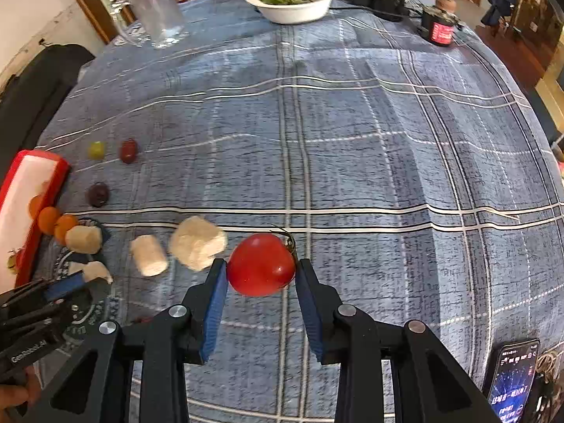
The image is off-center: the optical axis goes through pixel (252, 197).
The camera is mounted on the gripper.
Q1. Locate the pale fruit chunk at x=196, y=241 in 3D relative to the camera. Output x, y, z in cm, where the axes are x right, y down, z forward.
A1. [-4.2, 2.5, 15.5]

